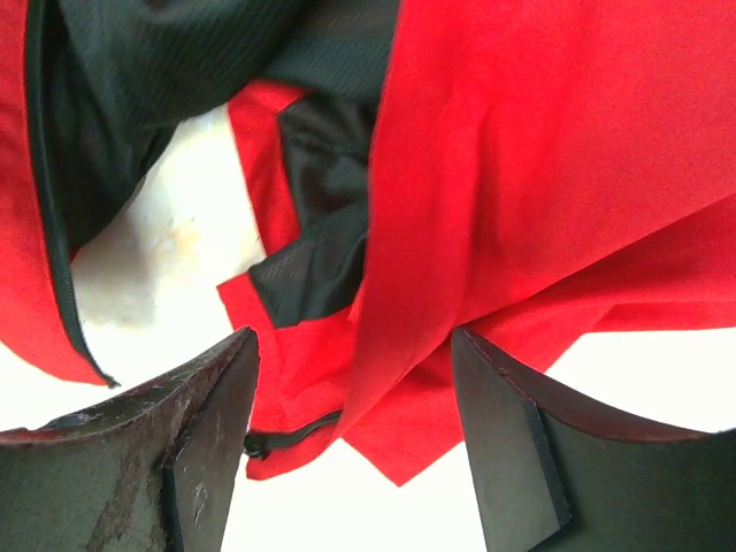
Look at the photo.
Estimate how far from the lens the spot at pixel <537, 296> is.
A) 0.379 meters B) 0.255 meters C) 0.172 meters D) 0.562 meters
-> C
camera to the spot at pixel <109, 32> longer than camera to the spot at pixel <168, 283>?
A) No B) Yes
-> A
the depth at the spot at pixel <332, 100>?
A) 0.096 meters B) 0.188 meters
-> B
